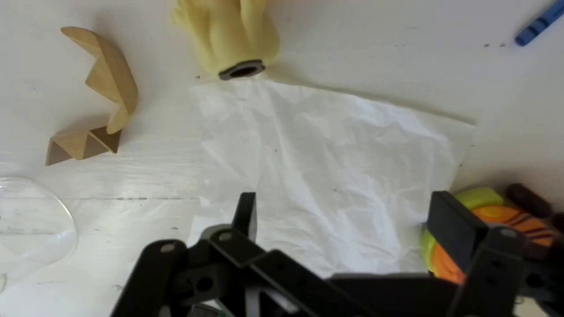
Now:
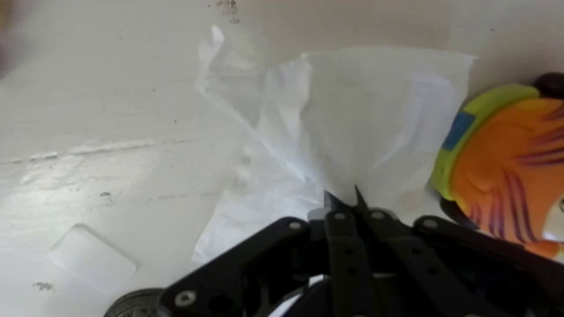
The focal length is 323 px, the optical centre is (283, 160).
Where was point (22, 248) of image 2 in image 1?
[109, 257]
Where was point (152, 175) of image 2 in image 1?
[207, 218]
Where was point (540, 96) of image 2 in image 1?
[503, 204]
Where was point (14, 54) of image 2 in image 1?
[131, 131]
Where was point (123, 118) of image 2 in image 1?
[193, 178]
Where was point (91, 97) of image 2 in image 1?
[174, 162]
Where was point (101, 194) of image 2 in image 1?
[171, 228]
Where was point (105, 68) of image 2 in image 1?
[187, 145]
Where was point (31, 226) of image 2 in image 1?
[119, 242]
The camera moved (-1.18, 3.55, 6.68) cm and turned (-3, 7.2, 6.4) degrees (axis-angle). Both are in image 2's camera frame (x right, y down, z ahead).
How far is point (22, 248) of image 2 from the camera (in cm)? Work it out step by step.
Match in image 1: (109, 257)
Lens distortion: small
With the camera's turn undone = (109, 257) rotated by (3, -7.2, -6.4) degrees = (68, 268)
Parallax in x = 68 - 22 = 46 px
Pixels from centre = 68 - 283 = -215 px
Depth = (focal length * move right - pixels from centre * move ahead) / parallax = (323 * (-1.18) - (-215) * 6.68) / 46 = (-381.14 - (-1436.2)) / 46 = 1055.06 / 46 = 22.9 cm
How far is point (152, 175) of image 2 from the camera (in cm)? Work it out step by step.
Match in image 1: (207, 218)
Lens distortion: small
With the camera's turn undone = (207, 218) rotated by (3, -7.2, -6.4) degrees = (170, 213)
Parallax in y = 213 - 175 = 38 px
Pixels from centre = 213 - 160 = 53 px
Depth = (focal length * move down - pixels from centre * move ahead) / parallax = (323 * 3.55 - 53 * 6.68) / 38 = (1146.65 - 354.04) / 38 = 792.61 / 38 = 20.9 cm
